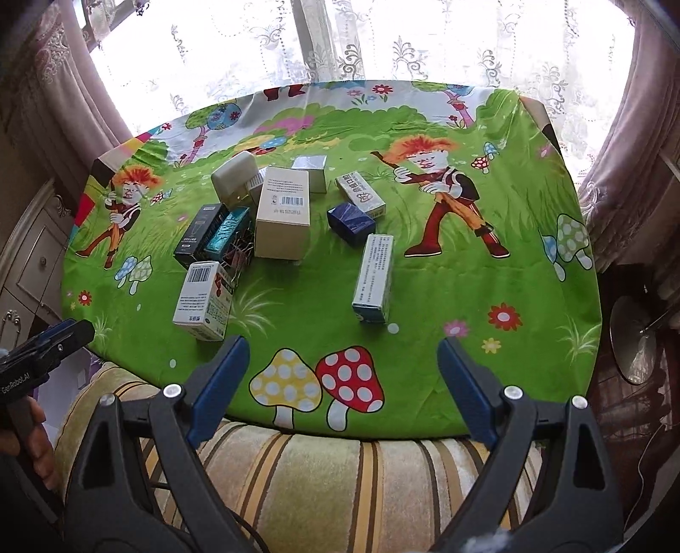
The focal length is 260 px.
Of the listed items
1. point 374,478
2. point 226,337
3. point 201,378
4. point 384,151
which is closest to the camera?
point 201,378

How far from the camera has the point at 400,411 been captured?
0.176 m

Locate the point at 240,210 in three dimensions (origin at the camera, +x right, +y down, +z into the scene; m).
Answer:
(-0.126, -0.065, 0.294)

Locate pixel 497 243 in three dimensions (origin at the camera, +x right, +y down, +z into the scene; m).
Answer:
(0.170, -0.023, 0.254)

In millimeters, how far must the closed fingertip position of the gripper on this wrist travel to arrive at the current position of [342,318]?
103

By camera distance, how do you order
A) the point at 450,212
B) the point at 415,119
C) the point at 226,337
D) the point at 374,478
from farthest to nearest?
the point at 415,119
the point at 450,212
the point at 226,337
the point at 374,478

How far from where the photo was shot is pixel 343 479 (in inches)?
4.71

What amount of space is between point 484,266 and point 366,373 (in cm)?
15.7

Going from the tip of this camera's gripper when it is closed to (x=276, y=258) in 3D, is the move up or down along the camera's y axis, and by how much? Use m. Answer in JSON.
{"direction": "up", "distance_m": 0.043}

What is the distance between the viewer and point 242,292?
0.261 metres

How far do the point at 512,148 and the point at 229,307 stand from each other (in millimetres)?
424

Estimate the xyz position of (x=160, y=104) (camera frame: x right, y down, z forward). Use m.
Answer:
(-0.568, -0.494, 0.541)

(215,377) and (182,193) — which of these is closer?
(215,377)

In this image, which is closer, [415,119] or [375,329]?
[375,329]

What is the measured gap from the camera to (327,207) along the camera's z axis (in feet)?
1.040

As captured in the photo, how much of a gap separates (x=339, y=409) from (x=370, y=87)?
0.593m

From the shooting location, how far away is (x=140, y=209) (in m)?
0.414

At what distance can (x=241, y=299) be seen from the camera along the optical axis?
256 millimetres

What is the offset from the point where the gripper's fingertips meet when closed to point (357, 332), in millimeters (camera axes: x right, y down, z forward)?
(10, 22, 92)

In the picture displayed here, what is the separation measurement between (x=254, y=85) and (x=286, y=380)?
722mm

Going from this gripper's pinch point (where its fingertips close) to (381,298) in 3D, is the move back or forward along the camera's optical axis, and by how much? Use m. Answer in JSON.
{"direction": "forward", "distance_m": 0.071}

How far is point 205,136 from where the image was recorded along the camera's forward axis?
52.7 centimetres

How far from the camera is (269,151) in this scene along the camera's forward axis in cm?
44.3

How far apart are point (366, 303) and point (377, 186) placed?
0.623 ft

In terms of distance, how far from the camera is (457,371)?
85 mm

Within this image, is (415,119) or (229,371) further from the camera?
(415,119)

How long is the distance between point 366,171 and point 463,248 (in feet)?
0.584
